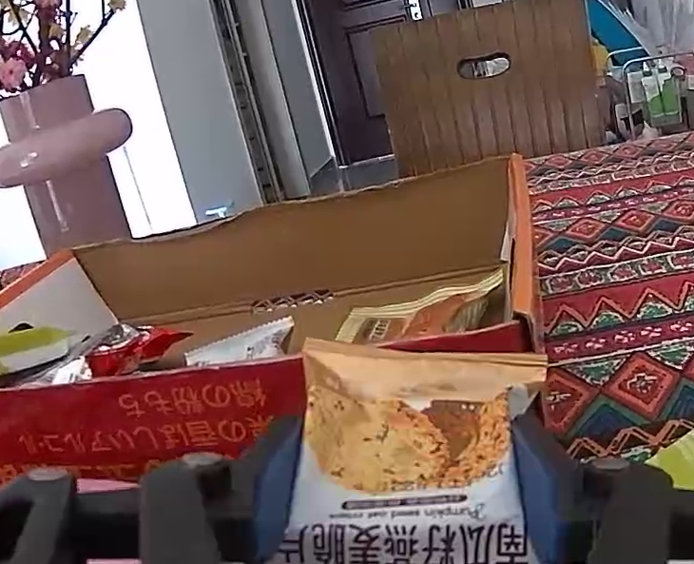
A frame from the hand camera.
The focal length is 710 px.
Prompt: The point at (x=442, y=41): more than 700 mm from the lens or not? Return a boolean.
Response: true

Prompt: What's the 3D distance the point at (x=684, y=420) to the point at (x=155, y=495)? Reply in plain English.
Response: distance from the point at (x=684, y=420) to the point at (x=155, y=495) is roughly 220 mm

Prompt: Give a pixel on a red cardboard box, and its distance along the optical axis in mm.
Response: (x=101, y=434), 255 mm

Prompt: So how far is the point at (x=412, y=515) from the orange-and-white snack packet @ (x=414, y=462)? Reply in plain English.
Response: The real-world distance between the point at (x=412, y=515) and the orange-and-white snack packet @ (x=414, y=462) is approximately 12 mm.

